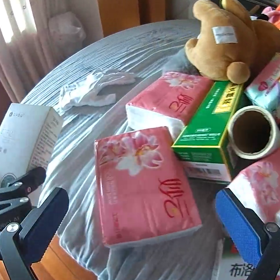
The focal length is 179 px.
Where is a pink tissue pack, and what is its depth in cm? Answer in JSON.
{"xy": [143, 185], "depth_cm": 15.4}
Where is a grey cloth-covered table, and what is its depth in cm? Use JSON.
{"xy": [117, 55], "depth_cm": 43.4}
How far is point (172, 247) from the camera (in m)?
0.160
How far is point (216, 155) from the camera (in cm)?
14.4
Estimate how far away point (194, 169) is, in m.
0.175
